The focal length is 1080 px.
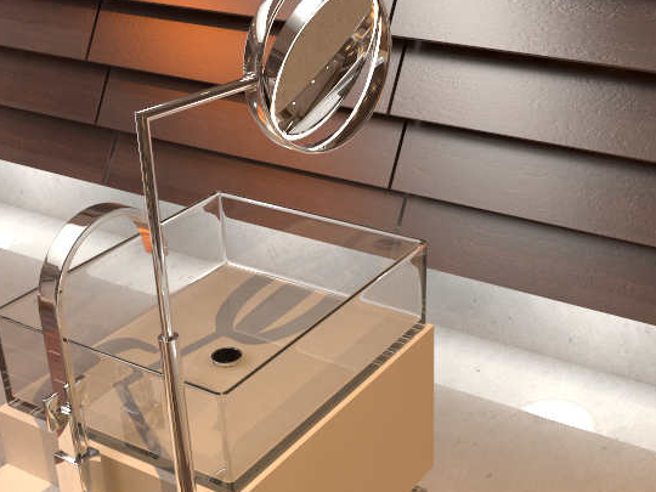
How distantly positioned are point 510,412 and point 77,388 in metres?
1.47

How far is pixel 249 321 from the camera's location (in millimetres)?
1416

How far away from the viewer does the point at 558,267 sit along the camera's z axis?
246 centimetres

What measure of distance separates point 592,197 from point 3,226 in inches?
82.5

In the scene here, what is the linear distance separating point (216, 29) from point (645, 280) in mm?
1262

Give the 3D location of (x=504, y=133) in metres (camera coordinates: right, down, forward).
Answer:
(0.39, -0.25, 2.37)

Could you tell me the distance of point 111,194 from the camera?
11.4 feet

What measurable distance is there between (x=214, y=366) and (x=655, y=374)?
159 centimetres

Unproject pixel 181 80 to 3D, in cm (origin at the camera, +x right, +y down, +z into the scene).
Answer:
(-40, -45, 297)

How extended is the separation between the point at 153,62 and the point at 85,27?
0.93 feet

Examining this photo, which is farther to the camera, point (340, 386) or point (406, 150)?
point (406, 150)

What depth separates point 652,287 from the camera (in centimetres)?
235

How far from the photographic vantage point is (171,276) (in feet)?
4.83

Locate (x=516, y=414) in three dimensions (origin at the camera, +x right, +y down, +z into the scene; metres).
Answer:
(0.42, 0.38, 2.40)

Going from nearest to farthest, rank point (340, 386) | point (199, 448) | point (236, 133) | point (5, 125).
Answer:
point (199, 448) < point (340, 386) < point (236, 133) < point (5, 125)

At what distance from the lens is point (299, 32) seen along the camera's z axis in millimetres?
976

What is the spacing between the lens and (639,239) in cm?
228

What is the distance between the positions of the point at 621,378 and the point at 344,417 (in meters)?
1.56

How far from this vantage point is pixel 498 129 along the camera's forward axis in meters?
2.37

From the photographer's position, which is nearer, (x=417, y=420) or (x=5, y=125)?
(x=417, y=420)

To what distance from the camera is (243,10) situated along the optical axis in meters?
2.65

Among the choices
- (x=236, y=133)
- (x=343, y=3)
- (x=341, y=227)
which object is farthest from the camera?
(x=236, y=133)

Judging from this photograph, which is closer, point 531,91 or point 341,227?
point 341,227
